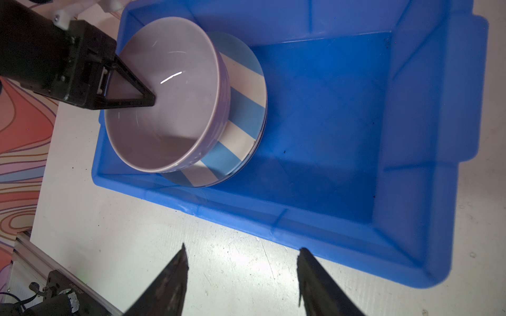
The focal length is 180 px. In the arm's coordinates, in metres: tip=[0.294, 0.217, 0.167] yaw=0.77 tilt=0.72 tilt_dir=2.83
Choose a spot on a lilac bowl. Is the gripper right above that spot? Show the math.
Lilac bowl: pixel (170, 109)
Where the gripper would land: (267, 232)
Offset right in the picture ≈ -0.141 m
Offset up in the picture ≈ 0.135 m
Picture right, in the arm's axes = (cos(yaw), sin(yaw)) = (cos(0.77), sin(0.77)) = (0.718, 0.696)
Picture up, in the arm's axes = (-sin(yaw), cos(yaw)) = (-0.696, 0.718)
Move = offset right × picture right + offset up × picture up = -0.141 × (0.718, 0.696) + 0.135 × (-0.696, 0.718) = (-0.195, -0.001) m
Goal = tip + move = (0.294, 0.217) + (-0.195, -0.001) = (0.099, 0.216) m
Length of the move = √((-0.195)² + (-0.001)²) = 0.195 m
Lined up (within 0.02 m)? 0.195 ≥ 0.02, so no
